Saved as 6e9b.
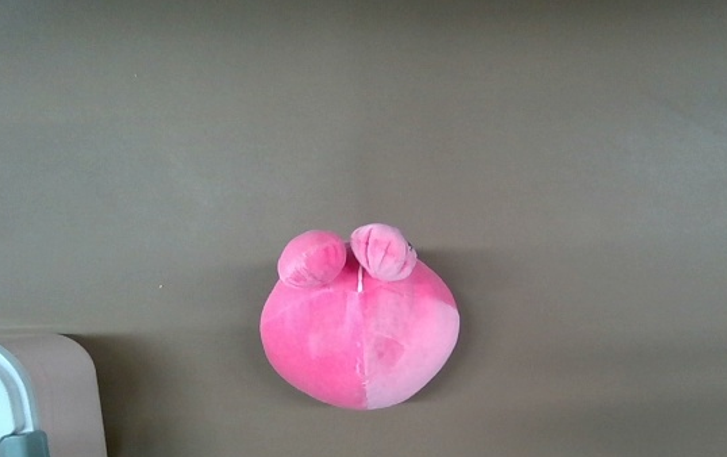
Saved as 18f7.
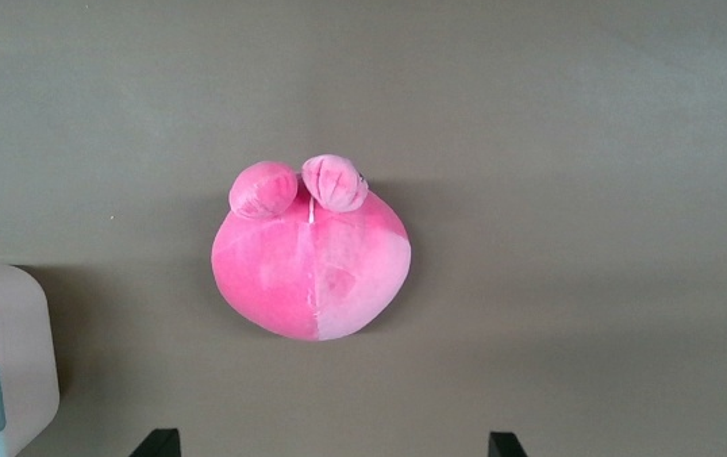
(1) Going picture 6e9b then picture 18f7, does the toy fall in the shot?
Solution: no
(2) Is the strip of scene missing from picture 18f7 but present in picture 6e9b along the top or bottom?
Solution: top
